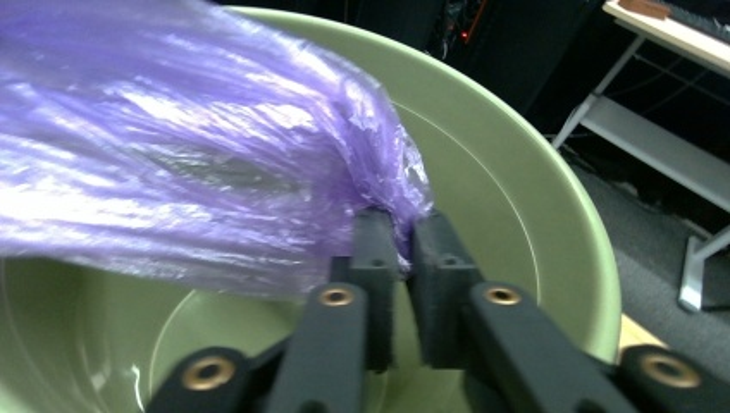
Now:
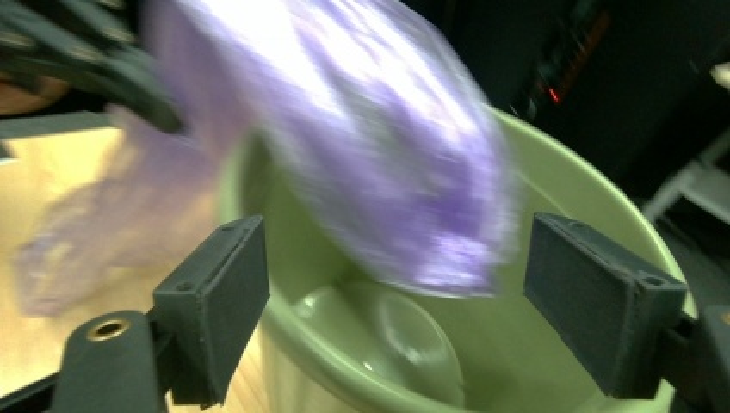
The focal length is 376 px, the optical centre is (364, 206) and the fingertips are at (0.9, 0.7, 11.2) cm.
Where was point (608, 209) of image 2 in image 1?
[516, 142]
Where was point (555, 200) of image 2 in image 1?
[460, 141]
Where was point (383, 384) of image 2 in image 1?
out of view
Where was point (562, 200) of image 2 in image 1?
[468, 140]
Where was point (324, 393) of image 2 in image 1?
out of view
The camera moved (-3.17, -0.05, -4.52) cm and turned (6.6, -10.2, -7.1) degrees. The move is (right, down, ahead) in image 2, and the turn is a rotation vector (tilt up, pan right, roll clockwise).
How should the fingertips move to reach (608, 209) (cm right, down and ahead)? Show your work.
In image 1: (516, 142)
Lens distortion: small
Without the rotation = (516, 142) rotated by (-6.6, 10.2, 7.1) degrees = (603, 207)
Parallax in x = 603 - 608 = -5 px, too small to triangulate
Depth ≈ 21.8 cm
Right of the camera ≈ 14.3 cm
Down from the camera ≈ 0.1 cm
Offset = (right, down, depth) - fingertips = (14.3, 0.1, 21.8) - (0.9, 0.7, 11.2) = (13.4, -0.6, 10.6) cm
Between the fingers? no
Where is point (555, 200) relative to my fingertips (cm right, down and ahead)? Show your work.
In image 1: (460, 141)
Lens distortion: small
Without the rotation = (460, 141) rotated by (-6.6, 10.2, 7.1) degrees = (539, 199)
Parallax in x = 539 - 555 = -16 px
Pixels from centre = 539 - 364 = 175 px
Depth = (focal length * move right - pixels from centre * move ahead) / parallax = (376 * (-3.17) - 175 * (-4.52)) / (-16) = (-1191.92 - (-791)) / (-16) = -400.92 / (-16) = 25.1 cm
Right of the camera ≈ 12.9 cm
Down from the camera ≈ -0.4 cm
Offset = (right, down, depth) - fingertips = (12.9, -0.4, 25.1) - (0.9, 0.7, 11.2) = (12.0, -1.1, 13.9) cm
Between the fingers? no
